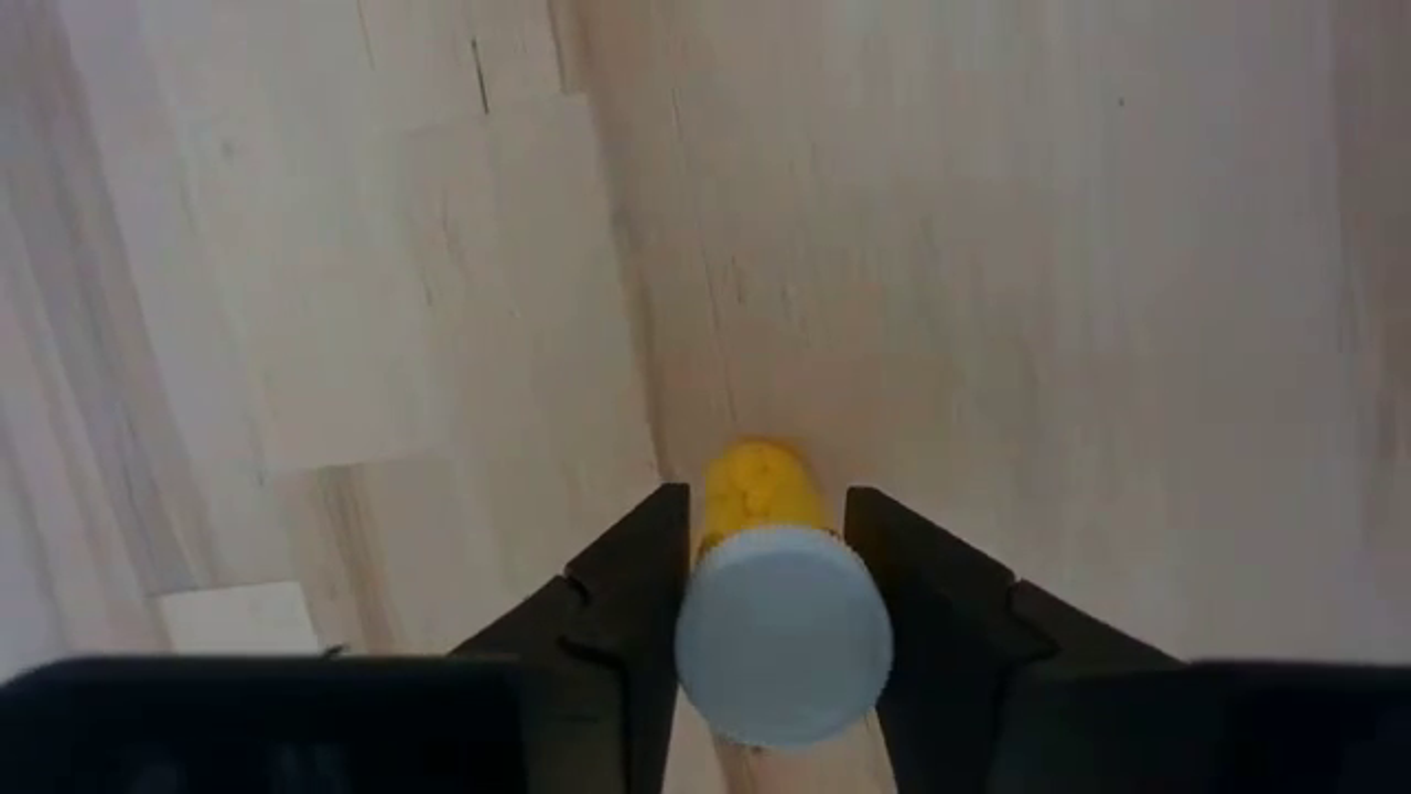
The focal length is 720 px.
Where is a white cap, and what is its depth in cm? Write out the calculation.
Position in the image: (781, 625)
Edges: (783, 526), (783, 746)
Size in pixels = 746 - 526 = 220 px
Physical size ~ 2.7 cm
Depth = focal length * physical size / size in pixels = 720 * 2.7 / 220 = 8.8 cm
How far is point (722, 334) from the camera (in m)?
0.141
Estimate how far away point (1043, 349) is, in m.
0.132
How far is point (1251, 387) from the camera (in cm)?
12.8
